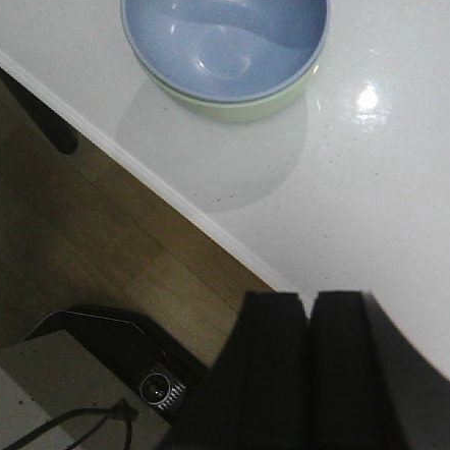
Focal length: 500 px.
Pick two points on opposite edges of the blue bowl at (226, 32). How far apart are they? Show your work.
True span ≈ 12.8 cm
Edges: (125, 32), (325, 32)
Span in pixels = 325 - 125 = 200 px
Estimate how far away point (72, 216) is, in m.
1.161
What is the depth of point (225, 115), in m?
0.336
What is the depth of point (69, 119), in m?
0.381
